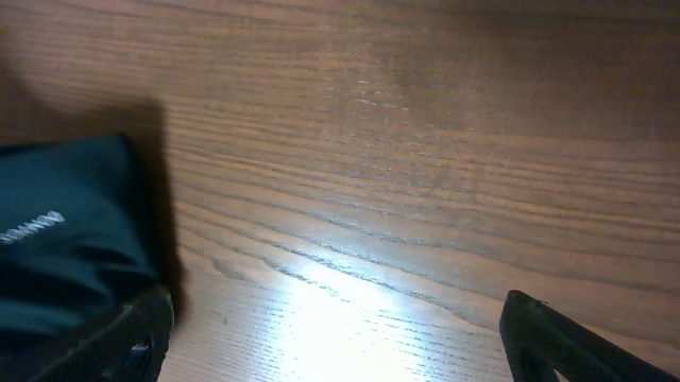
Find the depth of the point at [138, 331]. Measure in centimeters. Round it. Use a full sentence.
Answer:
From the viewpoint of this photo, the point at [138, 331] is 8 cm away.
Tell me if the point at [440, 69] is nearer to the camera than 10 cm. Reply YES or NO.
Answer:
NO.
How far from the camera would you say the point at [430, 123] is? Measure in centimeters. Round it. Use a full sentence.
Answer:
From the viewpoint of this photo, the point at [430, 123] is 22 cm away.
Estimate how far the point at [138, 331] lies from the point at [131, 270] in the physical scene. Measure in centimeters. Round it. Use a full sentence.
Answer:
Measured in 3D, the distance from the point at [131, 270] to the point at [138, 331] is 22 cm.
Checking: how far is the point at [131, 270] from my camera right now? Measure in centimeters. Round it. Use a full sentence.
Answer:
The point at [131, 270] is at a depth of 27 cm.
depth of the point at [329, 201]
Measure in centimeters. Round it. Use a full sentence.
Answer:
In this image, the depth of the point at [329, 201] is roughly 24 cm.
